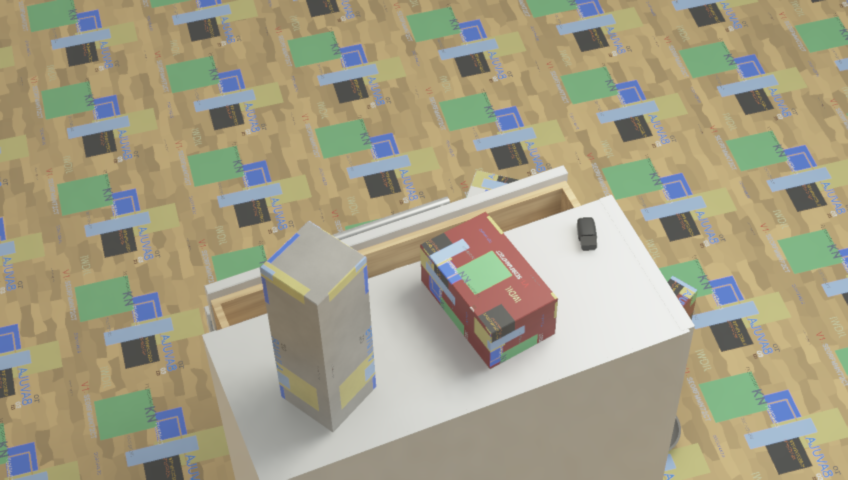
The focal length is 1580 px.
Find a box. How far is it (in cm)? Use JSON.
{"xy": [488, 289], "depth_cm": 155.9}
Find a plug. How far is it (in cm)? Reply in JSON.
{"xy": [587, 233], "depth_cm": 166.3}
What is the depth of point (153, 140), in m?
2.398
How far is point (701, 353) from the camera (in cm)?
214.5
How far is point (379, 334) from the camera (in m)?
1.606
